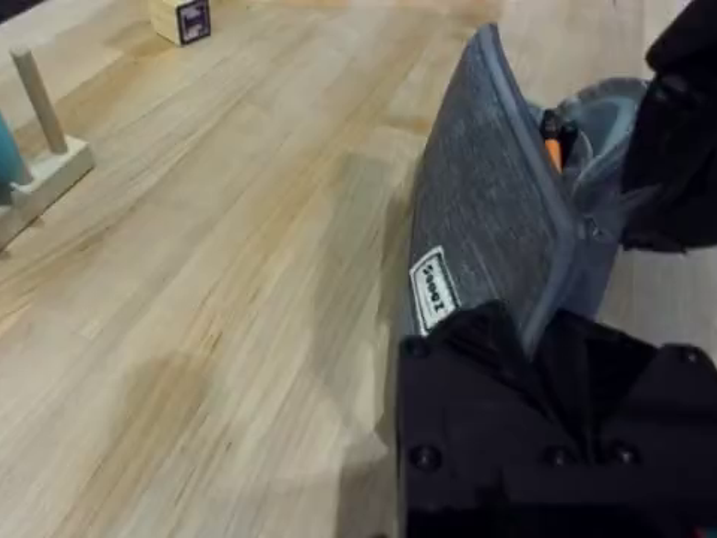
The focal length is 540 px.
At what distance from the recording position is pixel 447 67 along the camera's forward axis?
43.3 centimetres

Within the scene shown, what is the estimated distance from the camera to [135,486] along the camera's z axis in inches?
8.22

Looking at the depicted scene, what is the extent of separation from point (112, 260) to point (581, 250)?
0.713 feet

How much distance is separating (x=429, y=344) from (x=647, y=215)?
0.090 metres

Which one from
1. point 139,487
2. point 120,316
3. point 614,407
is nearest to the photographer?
point 614,407

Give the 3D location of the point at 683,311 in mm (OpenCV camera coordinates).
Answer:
(184, 24, 299)

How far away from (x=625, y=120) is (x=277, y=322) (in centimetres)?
18.7

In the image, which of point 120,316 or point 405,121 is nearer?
point 120,316

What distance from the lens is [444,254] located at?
8.25 inches

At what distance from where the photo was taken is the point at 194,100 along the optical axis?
365mm

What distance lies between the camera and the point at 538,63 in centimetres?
45.9

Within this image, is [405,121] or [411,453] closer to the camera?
[411,453]

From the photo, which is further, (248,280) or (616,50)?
(616,50)

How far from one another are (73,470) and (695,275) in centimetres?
33.7

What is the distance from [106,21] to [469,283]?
1.186 feet

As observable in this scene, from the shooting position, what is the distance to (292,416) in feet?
0.765

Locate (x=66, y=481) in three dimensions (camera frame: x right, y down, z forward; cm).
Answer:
(-10.8, 7.9, 20.8)

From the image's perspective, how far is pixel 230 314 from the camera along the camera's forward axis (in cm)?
26.2

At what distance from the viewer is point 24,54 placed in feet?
0.825

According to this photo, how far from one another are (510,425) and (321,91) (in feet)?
1.020

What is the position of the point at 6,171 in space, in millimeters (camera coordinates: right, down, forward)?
(-159, -44, 255)

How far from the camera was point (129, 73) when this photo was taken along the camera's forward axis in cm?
37.5

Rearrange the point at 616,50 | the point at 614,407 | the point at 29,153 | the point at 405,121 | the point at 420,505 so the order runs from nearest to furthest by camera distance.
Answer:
the point at 420,505, the point at 614,407, the point at 29,153, the point at 405,121, the point at 616,50
